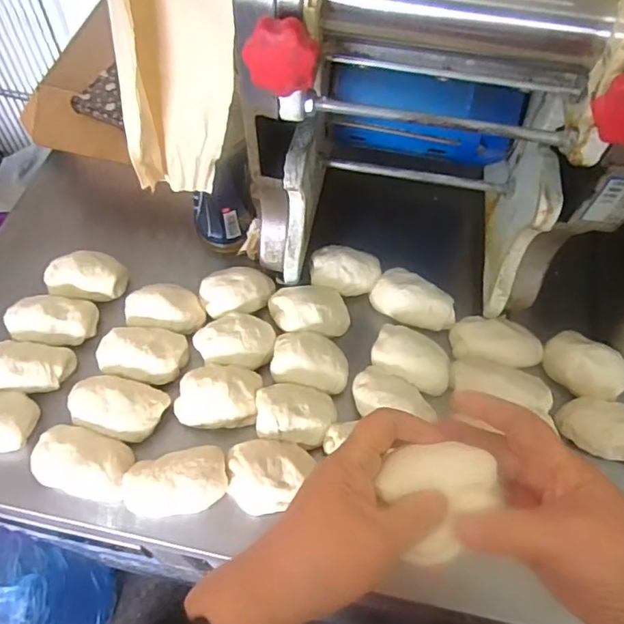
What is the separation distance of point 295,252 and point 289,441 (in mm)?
188

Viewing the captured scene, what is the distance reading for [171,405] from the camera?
1.698 feet

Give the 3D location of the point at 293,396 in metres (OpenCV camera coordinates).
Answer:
(-0.016, 0.077, 0.495)

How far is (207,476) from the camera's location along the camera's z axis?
46.2cm

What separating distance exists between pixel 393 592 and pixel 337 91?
0.47 m

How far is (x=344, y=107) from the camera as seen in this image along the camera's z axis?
40.1cm

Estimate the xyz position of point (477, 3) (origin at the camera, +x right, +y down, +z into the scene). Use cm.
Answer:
(10.4, -19.3, 34.1)

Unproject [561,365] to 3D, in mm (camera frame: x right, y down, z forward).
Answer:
(247, 53, 539)

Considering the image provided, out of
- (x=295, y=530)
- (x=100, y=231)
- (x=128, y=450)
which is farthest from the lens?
(x=100, y=231)

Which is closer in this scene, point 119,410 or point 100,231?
point 119,410

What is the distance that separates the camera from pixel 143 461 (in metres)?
0.49

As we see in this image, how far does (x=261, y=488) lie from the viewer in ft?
1.49

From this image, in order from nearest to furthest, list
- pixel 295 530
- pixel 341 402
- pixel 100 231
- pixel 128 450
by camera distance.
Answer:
pixel 295 530 → pixel 128 450 → pixel 341 402 → pixel 100 231

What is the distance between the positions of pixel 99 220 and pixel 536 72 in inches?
19.72

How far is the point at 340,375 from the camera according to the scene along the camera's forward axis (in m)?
0.52

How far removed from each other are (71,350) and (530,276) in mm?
461

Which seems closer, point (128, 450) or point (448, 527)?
point (448, 527)

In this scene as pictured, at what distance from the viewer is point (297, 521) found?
277mm

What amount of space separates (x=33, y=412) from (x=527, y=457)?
43.2 cm

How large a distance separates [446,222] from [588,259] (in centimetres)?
17.4

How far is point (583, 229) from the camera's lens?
18.01 inches

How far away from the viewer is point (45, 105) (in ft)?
2.07

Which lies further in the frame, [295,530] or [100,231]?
[100,231]
